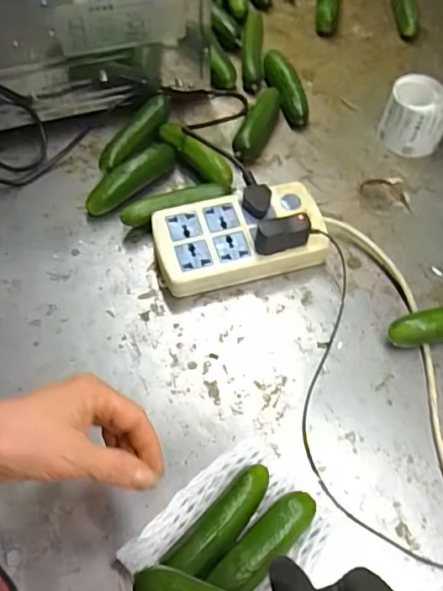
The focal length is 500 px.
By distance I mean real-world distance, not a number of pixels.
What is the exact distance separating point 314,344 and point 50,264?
0.987 feet

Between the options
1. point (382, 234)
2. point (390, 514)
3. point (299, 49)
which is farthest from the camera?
point (299, 49)

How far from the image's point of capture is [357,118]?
68.5cm

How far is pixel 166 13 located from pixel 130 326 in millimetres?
343

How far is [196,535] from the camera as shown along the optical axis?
368mm

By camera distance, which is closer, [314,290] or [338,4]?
[314,290]

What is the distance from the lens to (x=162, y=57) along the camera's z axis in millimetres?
662

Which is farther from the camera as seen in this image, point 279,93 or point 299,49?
point 299,49

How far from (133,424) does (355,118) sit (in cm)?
52.9

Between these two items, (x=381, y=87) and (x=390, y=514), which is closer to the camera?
(x=390, y=514)

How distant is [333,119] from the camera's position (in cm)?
68.2

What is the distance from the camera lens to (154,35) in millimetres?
605

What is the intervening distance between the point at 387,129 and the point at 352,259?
18.3cm

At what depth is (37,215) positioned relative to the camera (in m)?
0.59

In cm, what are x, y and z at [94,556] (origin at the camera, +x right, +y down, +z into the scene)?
(-11.1, 22.8, 40.5)

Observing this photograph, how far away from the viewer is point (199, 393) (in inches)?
18.97

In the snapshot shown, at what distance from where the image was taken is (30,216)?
0.59m

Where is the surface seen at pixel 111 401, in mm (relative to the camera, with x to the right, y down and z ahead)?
(-74, 72, 325)

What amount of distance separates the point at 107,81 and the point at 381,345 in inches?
17.36

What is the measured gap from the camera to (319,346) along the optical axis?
20.12 inches

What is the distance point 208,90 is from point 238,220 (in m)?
0.22

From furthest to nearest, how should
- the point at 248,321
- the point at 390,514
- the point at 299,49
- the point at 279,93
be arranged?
1. the point at 299,49
2. the point at 279,93
3. the point at 248,321
4. the point at 390,514

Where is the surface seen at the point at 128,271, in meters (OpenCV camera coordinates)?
(-0.103, -0.024, 0.556)
